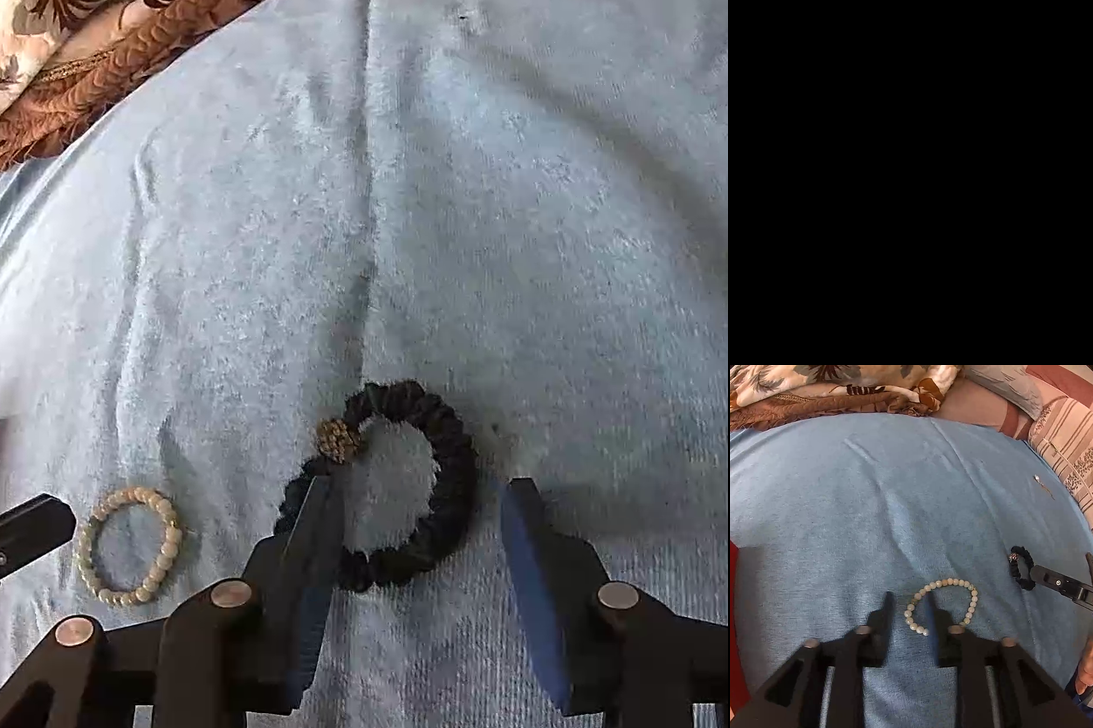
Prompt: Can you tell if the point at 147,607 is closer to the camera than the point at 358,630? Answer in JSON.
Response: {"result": false}

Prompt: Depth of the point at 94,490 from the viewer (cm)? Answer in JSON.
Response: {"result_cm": 21.8}

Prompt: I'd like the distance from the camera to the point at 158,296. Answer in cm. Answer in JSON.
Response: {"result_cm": 24.6}

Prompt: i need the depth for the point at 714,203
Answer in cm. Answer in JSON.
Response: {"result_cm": 11.9}

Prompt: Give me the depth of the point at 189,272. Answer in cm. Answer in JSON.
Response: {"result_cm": 23.9}

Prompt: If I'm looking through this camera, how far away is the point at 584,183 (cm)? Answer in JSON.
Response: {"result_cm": 14.5}

